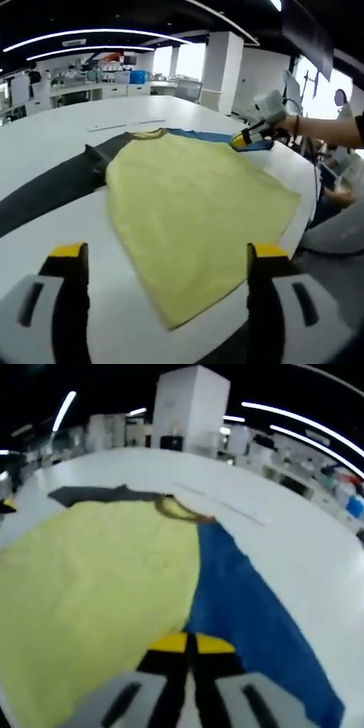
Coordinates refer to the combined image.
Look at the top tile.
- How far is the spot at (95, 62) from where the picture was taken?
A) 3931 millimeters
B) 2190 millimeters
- A
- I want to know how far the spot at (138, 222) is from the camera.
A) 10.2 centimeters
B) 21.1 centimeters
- B
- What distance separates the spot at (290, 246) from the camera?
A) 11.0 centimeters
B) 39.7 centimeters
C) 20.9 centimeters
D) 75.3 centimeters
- C
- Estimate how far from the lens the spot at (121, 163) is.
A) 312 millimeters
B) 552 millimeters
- A
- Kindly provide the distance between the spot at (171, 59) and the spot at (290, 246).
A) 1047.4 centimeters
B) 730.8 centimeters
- B
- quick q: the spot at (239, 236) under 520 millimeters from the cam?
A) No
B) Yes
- B
